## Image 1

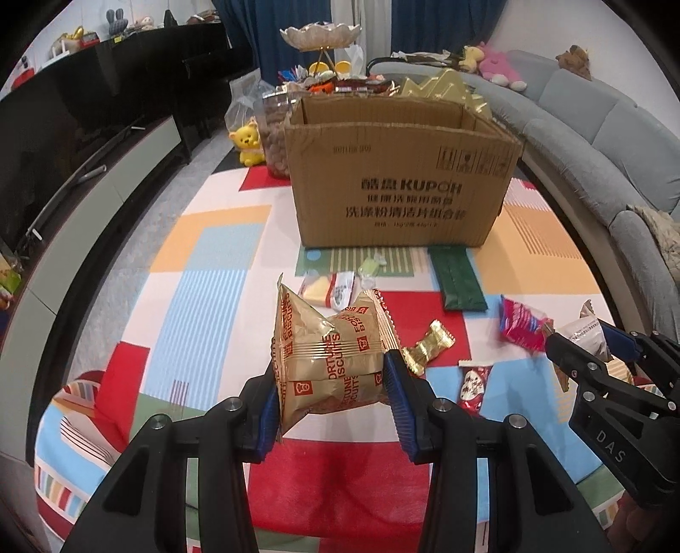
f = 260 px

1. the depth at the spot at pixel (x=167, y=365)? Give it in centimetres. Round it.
about 23 cm
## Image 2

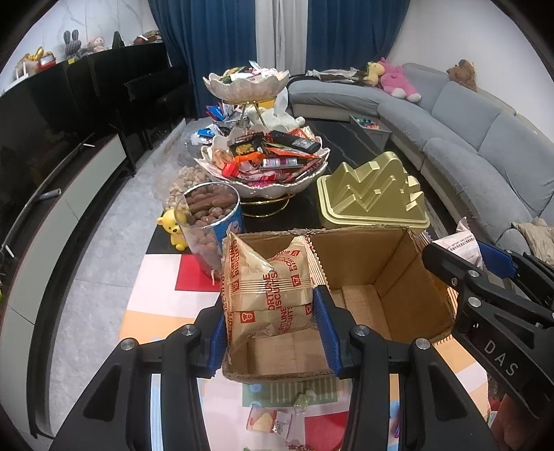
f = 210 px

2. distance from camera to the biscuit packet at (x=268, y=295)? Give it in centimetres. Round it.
about 9 cm
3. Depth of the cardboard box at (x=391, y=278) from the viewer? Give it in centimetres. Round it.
about 28 cm
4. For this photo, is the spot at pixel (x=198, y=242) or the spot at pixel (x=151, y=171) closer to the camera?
the spot at pixel (x=198, y=242)
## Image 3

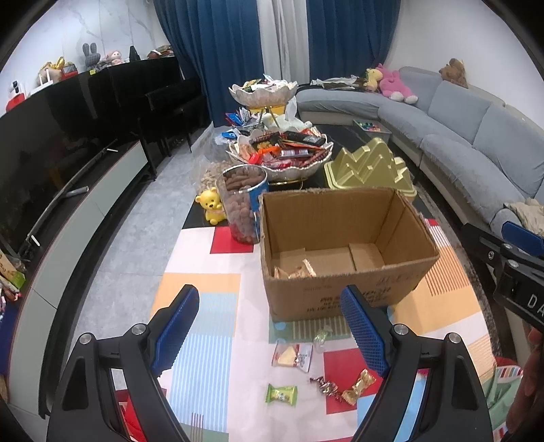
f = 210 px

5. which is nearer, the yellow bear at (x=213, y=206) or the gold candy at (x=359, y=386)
the gold candy
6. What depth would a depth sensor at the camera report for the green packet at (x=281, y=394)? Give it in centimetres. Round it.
about 23 cm
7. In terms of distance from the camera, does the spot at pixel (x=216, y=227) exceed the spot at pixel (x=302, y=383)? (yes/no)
yes
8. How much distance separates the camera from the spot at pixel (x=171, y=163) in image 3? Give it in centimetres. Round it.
about 177 cm
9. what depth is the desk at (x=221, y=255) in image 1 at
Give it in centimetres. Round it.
about 32 cm
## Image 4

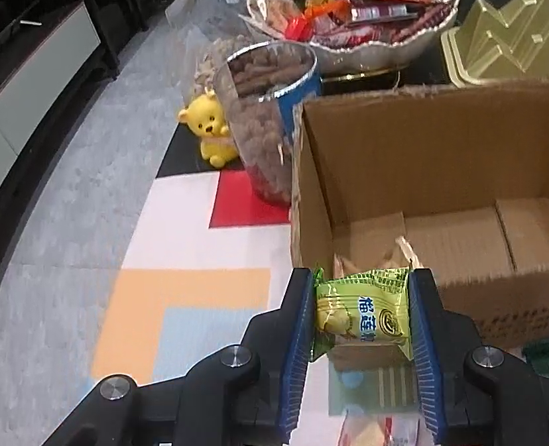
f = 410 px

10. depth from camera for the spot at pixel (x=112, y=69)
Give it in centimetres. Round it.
about 162 cm
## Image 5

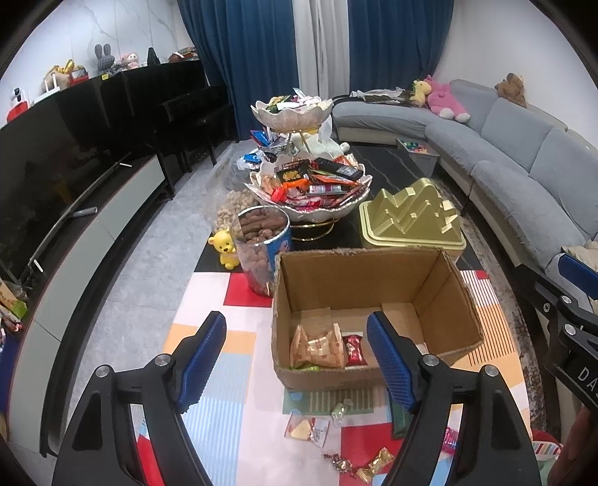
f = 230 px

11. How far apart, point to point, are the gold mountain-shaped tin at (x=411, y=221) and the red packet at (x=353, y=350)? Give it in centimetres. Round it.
about 23 cm
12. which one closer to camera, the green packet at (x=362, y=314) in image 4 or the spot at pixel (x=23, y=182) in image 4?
the green packet at (x=362, y=314) in image 4
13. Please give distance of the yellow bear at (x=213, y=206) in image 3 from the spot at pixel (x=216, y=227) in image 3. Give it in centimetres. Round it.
about 5 cm
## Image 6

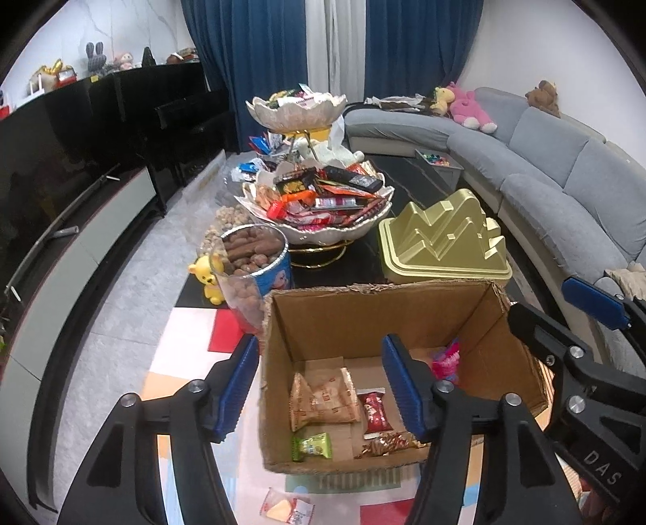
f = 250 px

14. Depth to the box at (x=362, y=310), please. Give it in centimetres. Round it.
about 23 cm
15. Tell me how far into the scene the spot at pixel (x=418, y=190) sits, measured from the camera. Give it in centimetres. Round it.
about 68 cm
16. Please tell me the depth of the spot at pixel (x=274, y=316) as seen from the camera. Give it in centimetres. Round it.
about 21 cm
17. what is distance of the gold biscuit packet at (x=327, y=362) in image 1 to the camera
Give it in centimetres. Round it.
about 9 cm
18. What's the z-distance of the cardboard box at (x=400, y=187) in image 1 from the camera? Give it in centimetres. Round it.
about 23 cm
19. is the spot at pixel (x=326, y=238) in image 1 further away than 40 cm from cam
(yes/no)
no
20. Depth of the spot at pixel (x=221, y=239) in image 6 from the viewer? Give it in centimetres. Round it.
about 30 cm
